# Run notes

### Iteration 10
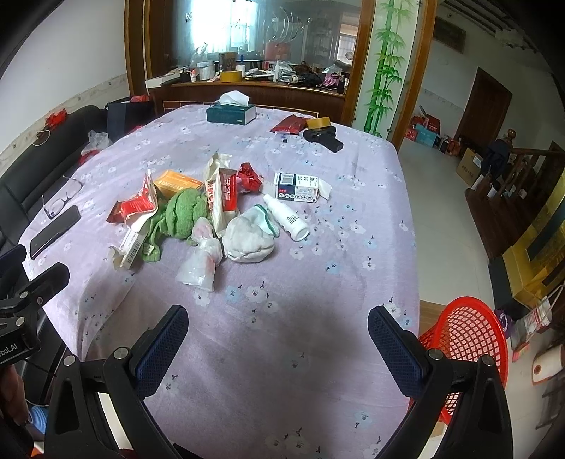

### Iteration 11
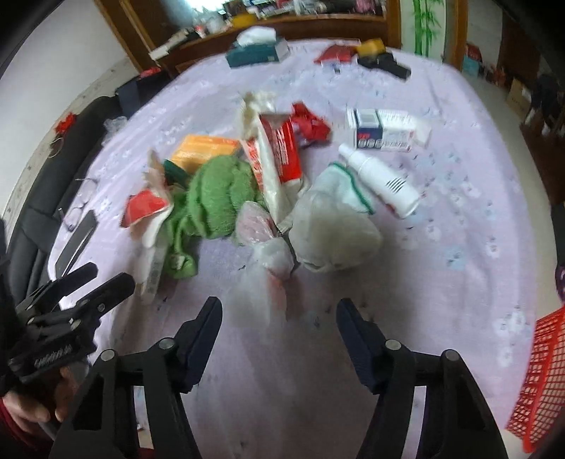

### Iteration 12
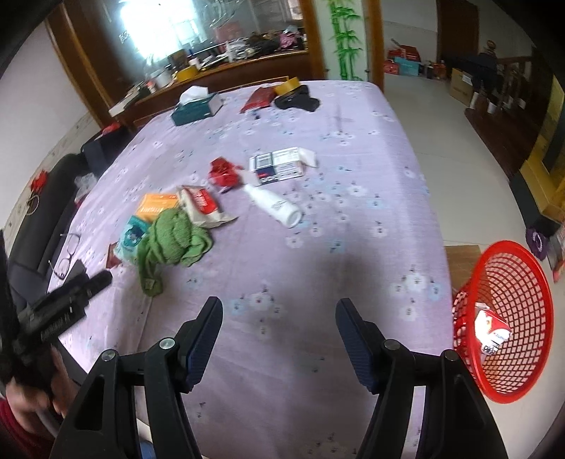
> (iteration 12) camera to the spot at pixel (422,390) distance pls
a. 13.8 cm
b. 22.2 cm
a.
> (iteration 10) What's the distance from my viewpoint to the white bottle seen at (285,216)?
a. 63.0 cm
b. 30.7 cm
b.
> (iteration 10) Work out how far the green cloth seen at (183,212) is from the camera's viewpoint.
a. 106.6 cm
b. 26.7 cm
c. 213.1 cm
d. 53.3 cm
b.
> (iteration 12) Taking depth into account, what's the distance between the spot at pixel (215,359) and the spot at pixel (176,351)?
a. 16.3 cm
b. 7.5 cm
a.
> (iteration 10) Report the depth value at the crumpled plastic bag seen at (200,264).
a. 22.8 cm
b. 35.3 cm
a.
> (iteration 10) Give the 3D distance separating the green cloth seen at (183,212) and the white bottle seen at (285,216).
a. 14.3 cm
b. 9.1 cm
a.
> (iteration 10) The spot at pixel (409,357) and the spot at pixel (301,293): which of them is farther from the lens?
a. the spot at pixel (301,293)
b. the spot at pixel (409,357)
a.
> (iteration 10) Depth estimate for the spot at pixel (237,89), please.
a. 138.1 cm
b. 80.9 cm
b.
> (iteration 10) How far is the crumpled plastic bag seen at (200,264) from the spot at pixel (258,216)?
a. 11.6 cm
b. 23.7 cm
a.
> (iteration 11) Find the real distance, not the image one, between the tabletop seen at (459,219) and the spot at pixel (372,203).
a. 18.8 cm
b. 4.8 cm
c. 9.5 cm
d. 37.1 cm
c.
